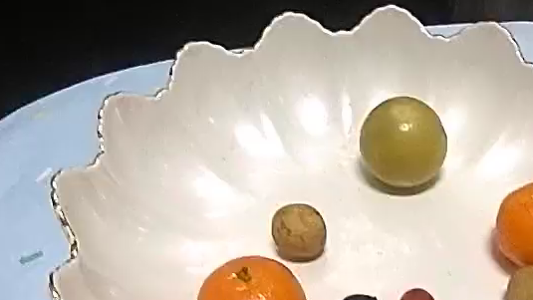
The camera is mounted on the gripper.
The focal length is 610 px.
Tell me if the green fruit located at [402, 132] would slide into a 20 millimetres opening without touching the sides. Nope.
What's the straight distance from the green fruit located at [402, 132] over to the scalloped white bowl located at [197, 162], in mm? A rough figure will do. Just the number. 110
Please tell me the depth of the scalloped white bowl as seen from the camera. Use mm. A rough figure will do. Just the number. 322
